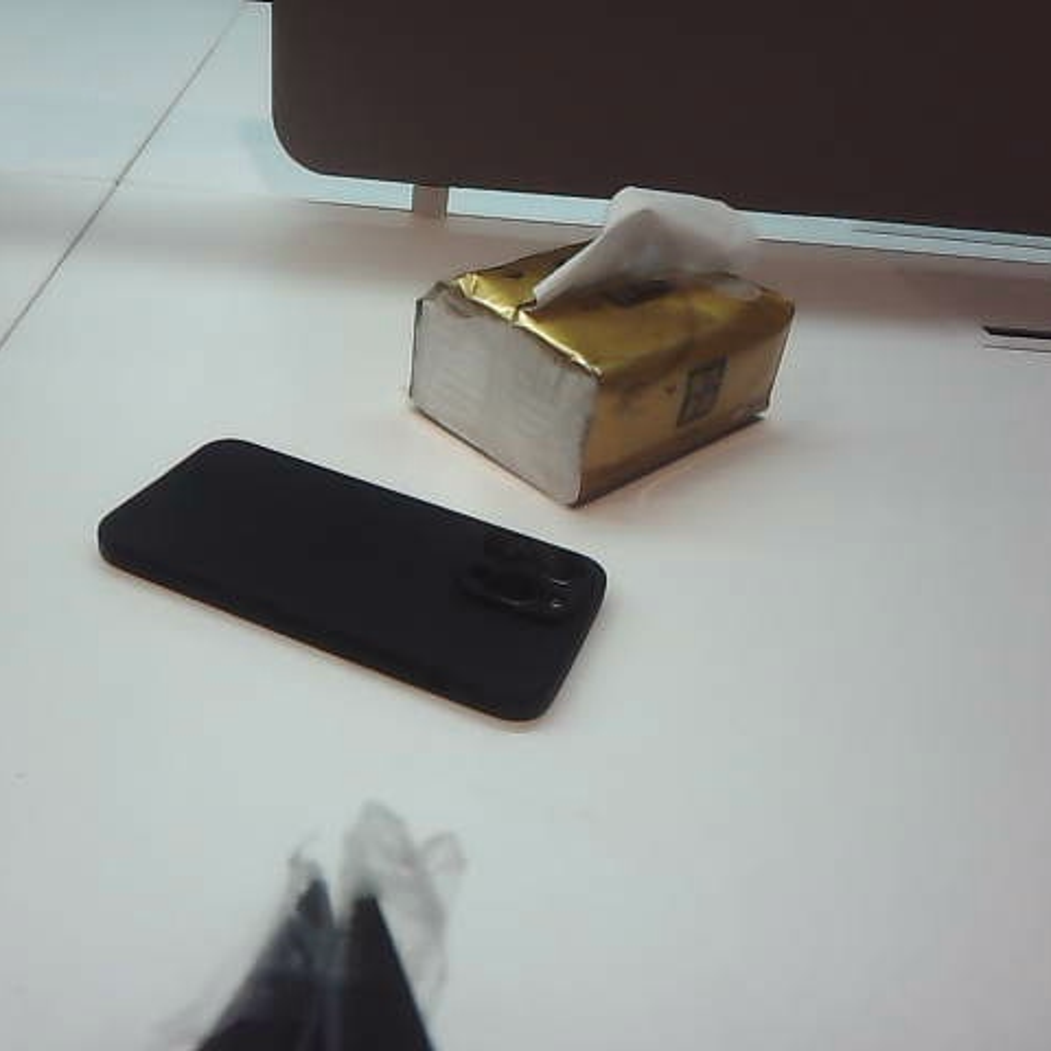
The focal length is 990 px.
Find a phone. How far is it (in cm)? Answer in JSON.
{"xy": [474, 611], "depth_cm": 31.3}
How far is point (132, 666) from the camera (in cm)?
29.3
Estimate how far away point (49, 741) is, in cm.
26.8
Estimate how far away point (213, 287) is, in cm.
52.3
